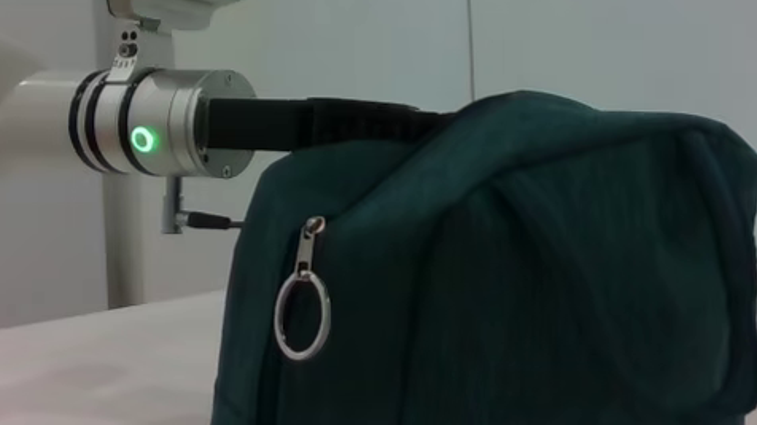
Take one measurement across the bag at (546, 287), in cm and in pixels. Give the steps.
Real size ≈ 20.9 cm
Opposite edges: (229, 287), (756, 287)
Apparent size = 756 - 229 = 527 px
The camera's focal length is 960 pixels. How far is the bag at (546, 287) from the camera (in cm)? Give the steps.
Depth = focal length * real size / apparent size = 960 * 20.9 / 527 = 38.1 cm
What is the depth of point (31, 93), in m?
0.52
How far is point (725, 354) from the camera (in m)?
0.38
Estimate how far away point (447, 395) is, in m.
0.36
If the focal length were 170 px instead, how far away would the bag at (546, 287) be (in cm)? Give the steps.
Depth = focal length * real size / apparent size = 170 * 20.9 / 527 = 6.7 cm
